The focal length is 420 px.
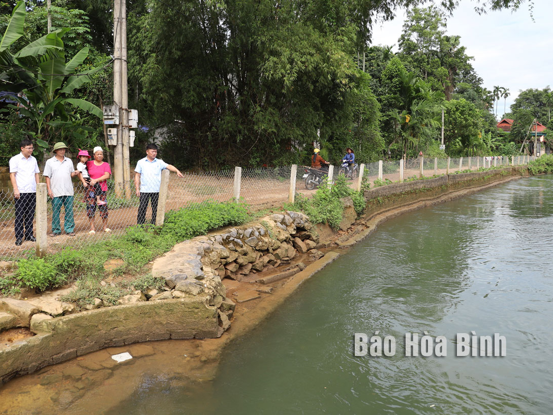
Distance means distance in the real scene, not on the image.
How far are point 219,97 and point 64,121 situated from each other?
6.00 metres

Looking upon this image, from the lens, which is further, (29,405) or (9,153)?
(9,153)

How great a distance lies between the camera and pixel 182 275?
5.95 metres

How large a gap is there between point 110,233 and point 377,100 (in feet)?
72.9

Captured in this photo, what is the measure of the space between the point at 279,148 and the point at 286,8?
5.16 m

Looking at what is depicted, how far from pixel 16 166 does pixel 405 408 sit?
631cm

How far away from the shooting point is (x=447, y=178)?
74.2 ft

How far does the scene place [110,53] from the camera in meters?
18.7

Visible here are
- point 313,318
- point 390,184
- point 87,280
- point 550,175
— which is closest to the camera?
point 87,280

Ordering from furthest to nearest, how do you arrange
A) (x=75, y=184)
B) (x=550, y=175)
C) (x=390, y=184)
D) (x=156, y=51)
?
(x=550, y=175)
(x=390, y=184)
(x=156, y=51)
(x=75, y=184)

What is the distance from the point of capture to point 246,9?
11.9 m

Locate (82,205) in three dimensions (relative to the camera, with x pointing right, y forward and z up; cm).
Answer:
(-353, 763, 3)

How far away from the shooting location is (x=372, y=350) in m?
5.61

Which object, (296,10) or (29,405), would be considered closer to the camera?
(29,405)

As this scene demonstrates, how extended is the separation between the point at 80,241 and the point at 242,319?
2818 mm

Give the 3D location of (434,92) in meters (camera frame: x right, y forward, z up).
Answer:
(9.61, 25.94, 6.96)

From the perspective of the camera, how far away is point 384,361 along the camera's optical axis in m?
5.34

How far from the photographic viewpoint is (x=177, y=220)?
7743 millimetres

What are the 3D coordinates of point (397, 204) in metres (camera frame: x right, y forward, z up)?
(4.88, 17.25, 0.11)

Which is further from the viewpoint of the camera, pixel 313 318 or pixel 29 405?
pixel 313 318

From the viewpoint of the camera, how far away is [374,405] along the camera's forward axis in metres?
4.48

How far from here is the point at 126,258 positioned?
20.5 feet

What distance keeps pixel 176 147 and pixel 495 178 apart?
2384 centimetres
